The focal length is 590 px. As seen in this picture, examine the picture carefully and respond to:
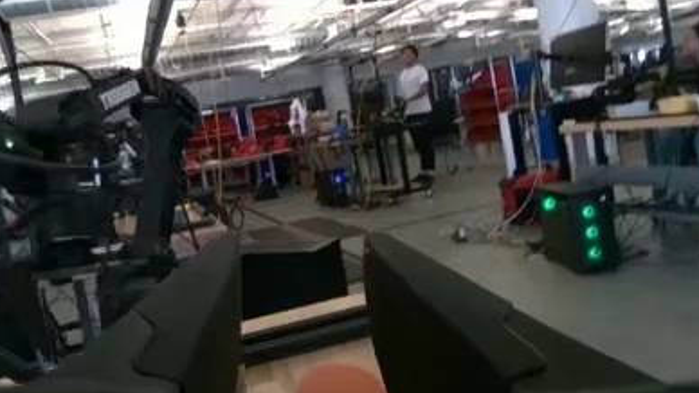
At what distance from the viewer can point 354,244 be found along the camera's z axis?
4934 mm

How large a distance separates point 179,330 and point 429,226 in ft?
17.371

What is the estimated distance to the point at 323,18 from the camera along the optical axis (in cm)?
591.5

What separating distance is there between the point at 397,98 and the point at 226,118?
1811 millimetres

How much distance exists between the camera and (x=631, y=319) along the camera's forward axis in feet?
9.752

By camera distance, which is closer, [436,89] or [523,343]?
[523,343]

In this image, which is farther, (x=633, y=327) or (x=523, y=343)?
(x=633, y=327)

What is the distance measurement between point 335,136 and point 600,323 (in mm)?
3719

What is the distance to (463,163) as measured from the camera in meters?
6.676

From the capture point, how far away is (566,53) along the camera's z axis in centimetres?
434.0

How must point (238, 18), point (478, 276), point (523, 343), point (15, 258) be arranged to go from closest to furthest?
point (523, 343)
point (15, 258)
point (478, 276)
point (238, 18)

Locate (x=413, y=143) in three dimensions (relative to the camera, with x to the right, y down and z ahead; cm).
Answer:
(65.9, -57.9, 635.4)

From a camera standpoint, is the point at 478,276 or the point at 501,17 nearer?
the point at 478,276

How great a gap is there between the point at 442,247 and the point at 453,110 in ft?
6.537

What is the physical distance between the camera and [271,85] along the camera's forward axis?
19.925 feet

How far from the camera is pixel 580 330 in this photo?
114.16 inches

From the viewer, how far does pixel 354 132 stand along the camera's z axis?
6.230m

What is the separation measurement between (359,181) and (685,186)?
331.9cm

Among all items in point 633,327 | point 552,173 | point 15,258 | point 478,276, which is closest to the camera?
point 15,258

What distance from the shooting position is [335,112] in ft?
20.326

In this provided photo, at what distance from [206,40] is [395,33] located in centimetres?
198.0

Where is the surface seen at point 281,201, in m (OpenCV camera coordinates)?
(-0.747, 0.044, 6.268)

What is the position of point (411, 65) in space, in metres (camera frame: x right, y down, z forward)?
(0.618, -1.347, 6.023)
